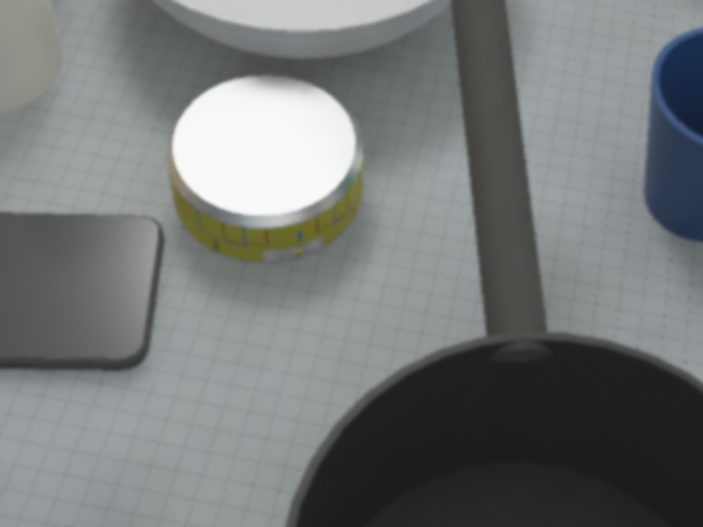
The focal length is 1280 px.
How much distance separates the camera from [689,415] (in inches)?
17.16

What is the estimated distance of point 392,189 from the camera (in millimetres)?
588

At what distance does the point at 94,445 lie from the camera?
51.7cm

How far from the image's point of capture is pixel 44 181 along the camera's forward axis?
590 millimetres

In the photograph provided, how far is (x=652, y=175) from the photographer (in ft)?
1.830

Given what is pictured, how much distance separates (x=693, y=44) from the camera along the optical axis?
21.42 inches
